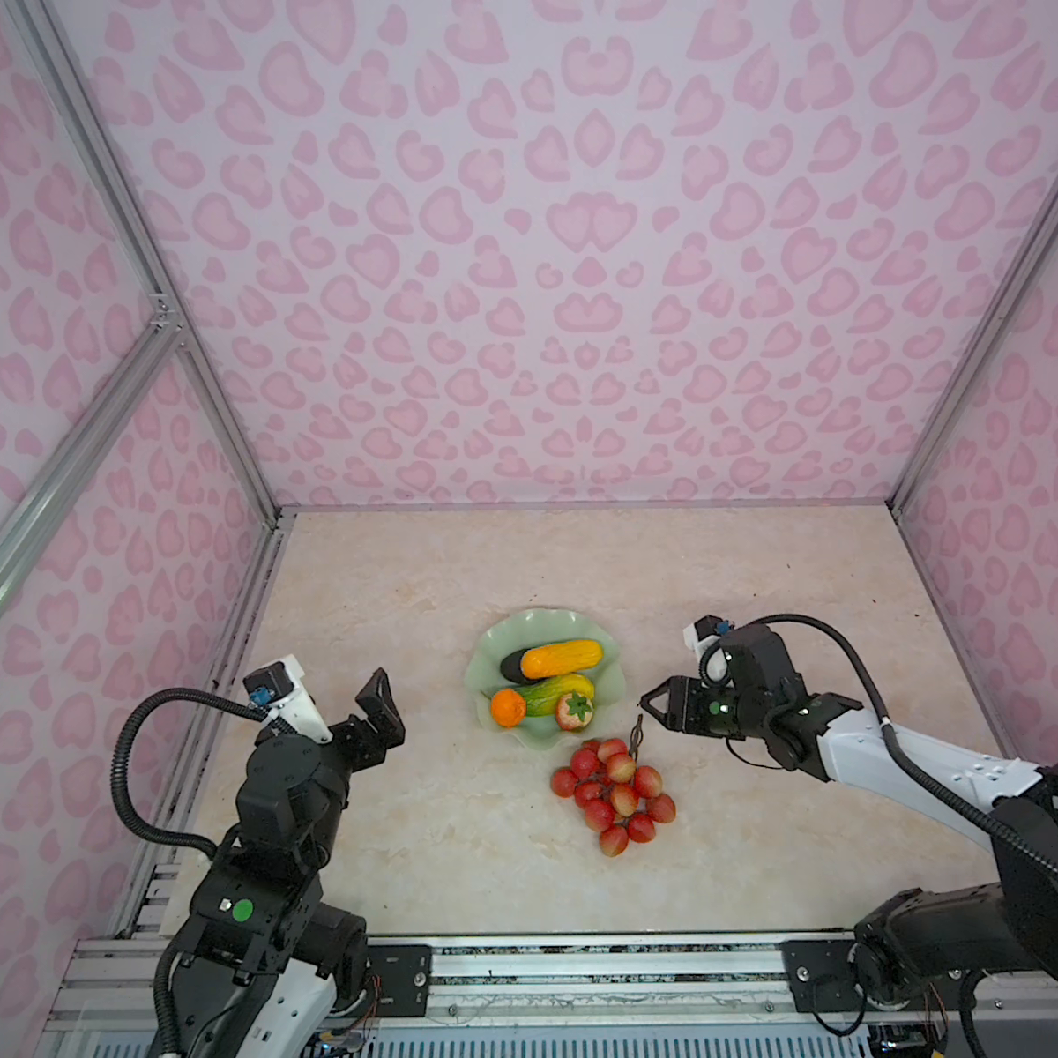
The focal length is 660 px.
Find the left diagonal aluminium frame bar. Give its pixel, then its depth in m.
(161, 335), 0.904 m
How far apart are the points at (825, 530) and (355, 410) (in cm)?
85.9
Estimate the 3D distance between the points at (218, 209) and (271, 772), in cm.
74.8
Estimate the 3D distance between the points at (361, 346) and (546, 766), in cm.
68.9
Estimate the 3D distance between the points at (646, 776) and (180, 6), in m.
1.01
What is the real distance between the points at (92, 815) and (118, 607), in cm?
25.9
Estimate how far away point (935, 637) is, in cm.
106.0
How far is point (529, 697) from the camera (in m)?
0.93
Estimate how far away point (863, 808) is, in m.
0.88
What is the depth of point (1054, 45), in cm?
74.5
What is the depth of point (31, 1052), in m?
0.71
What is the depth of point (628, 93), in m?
0.78
